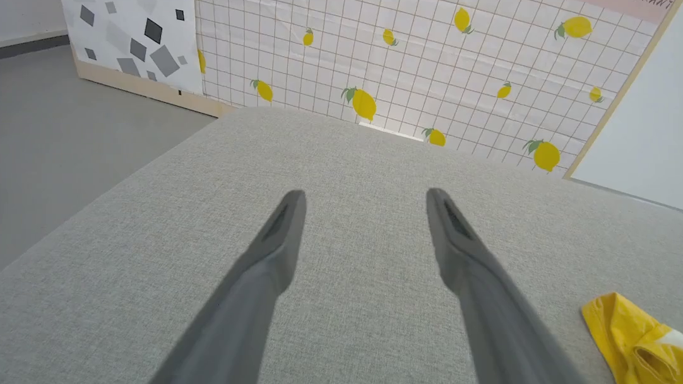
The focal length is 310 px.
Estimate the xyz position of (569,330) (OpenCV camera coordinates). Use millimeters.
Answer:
(177, 109, 231)

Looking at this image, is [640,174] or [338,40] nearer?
[338,40]

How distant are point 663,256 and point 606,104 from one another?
67.1 cm

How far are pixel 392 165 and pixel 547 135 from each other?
29.49 inches

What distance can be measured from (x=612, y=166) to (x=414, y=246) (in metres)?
1.201

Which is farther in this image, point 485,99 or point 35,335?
point 485,99

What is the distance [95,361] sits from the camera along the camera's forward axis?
18.2cm

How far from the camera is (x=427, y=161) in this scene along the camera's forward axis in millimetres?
412

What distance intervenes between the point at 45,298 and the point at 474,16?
3.065ft

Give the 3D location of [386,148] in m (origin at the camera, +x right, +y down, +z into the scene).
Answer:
(0.063, -0.061, 0.424)

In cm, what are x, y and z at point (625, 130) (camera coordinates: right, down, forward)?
(96.5, -20.7, 96.5)

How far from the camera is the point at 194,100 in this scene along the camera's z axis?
111.2 centimetres

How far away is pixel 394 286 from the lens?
0.800ft

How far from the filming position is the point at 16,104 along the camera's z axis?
3.451 feet

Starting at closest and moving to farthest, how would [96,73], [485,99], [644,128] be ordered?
[485,99] < [644,128] < [96,73]

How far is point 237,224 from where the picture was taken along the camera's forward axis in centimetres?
27.6

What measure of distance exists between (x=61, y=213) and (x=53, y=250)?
25.45 inches

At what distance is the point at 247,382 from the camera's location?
0.219 ft

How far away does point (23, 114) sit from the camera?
1014 mm

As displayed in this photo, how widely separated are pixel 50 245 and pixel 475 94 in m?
0.933

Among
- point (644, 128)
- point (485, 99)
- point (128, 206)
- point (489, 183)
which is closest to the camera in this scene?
point (128, 206)

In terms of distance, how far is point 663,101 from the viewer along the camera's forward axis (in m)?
0.886

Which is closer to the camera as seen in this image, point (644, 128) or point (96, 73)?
point (644, 128)
